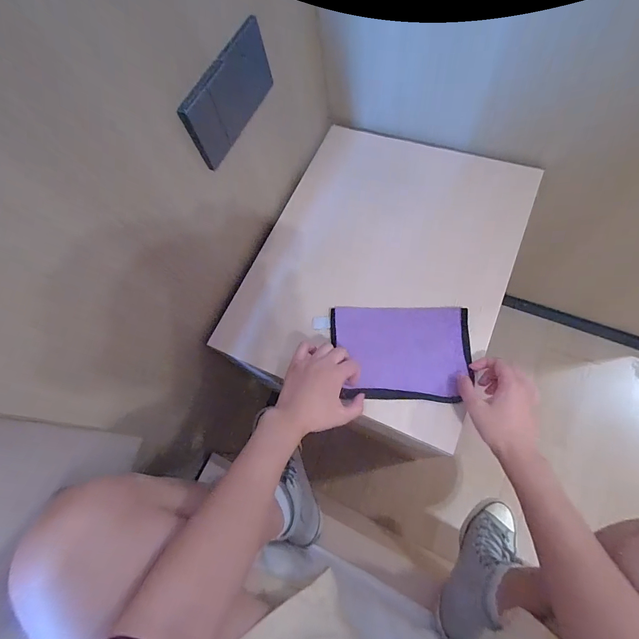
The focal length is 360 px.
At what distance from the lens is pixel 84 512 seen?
28.2cm

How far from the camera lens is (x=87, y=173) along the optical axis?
293 millimetres

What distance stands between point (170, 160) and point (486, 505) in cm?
77.1

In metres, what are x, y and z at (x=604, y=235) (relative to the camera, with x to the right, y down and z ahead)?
(0.721, -0.213, 0.904)

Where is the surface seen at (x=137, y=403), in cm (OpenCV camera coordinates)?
(-23.3, 10.6, 45.8)

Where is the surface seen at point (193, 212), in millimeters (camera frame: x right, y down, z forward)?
(-161, -136, 457)

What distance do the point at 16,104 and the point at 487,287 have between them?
0.560m

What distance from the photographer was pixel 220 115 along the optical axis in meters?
0.442

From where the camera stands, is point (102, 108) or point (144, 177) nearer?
point (102, 108)

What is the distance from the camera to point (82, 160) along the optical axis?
11.20 inches

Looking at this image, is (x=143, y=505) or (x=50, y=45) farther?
(x=143, y=505)

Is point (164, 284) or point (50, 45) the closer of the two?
point (50, 45)

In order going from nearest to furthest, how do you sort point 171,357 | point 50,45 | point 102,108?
point 50,45, point 102,108, point 171,357

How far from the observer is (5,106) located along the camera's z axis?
208 millimetres

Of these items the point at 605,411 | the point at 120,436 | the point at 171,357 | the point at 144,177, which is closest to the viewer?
the point at 144,177

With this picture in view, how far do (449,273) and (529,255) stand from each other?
2.000ft

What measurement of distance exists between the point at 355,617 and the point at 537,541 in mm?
286

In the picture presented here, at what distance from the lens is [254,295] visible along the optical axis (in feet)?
1.974

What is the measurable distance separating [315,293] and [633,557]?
1.584 feet

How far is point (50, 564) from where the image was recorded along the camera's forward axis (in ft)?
0.870

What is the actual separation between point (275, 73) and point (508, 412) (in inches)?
21.36

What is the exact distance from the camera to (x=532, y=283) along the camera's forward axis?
105.6cm

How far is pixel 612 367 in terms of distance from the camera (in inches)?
37.29
